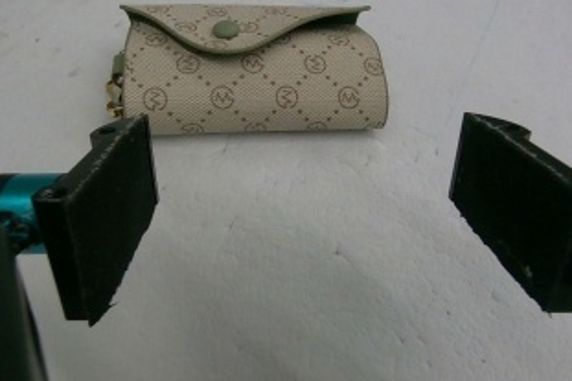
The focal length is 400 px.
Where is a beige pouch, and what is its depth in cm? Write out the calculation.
Location: (236, 69)
Opposite edges: (124, 69), (381, 69)
Size in pixels = 381 - 124 = 257 px
Physical size ≈ 9.7 cm
Distance from the camera = focal length * physical size / size in pixels = 400 * 9.7 / 257 = 15.1 cm
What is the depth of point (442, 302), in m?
0.13
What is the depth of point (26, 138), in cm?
15.4
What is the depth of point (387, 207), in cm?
14.7
